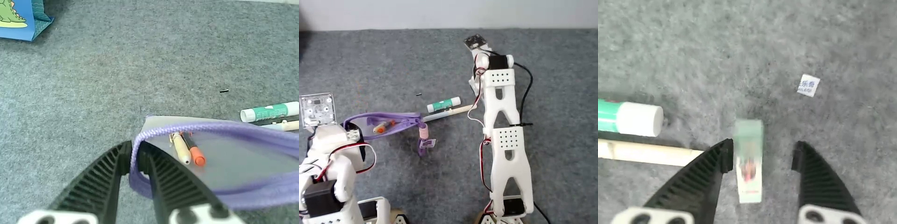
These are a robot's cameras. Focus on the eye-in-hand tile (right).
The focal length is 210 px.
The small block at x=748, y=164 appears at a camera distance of 13.3 centimetres.
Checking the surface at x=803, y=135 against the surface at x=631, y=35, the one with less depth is the surface at x=631, y=35.
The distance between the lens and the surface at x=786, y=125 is 15.4 centimetres.
